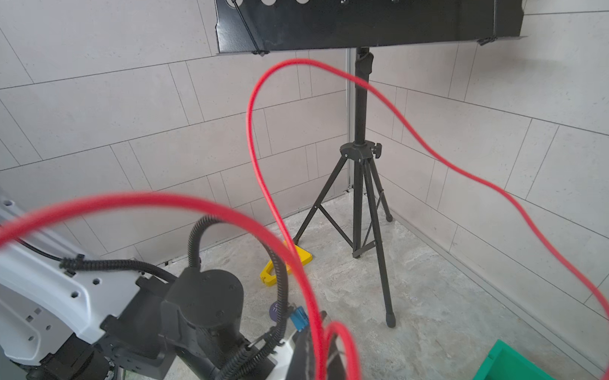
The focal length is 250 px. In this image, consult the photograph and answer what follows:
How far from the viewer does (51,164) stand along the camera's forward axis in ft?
1.89

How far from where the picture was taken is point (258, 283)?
615mm

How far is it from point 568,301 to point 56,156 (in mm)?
1058

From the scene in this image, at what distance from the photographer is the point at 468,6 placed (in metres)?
0.33

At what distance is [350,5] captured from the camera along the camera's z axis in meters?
0.33

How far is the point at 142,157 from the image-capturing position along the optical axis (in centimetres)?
65.1

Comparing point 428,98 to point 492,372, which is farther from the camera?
point 428,98

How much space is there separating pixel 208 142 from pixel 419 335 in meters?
0.66

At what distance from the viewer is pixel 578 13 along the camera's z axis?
1.073ft

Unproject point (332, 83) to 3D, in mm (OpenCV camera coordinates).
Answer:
(89, -304, 786)

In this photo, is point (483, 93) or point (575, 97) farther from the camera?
point (483, 93)

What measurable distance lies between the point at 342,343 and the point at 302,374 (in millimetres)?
18

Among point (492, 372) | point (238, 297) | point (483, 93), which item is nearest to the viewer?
point (238, 297)

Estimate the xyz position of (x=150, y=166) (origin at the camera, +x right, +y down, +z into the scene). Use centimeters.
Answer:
(-39.7, -5.4, 66.6)

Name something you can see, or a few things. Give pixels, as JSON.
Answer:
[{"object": "red cable", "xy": [252, 136]}]

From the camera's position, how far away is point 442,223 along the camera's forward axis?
63.8 centimetres

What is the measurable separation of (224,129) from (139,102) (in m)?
0.20

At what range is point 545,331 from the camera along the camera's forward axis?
446 millimetres
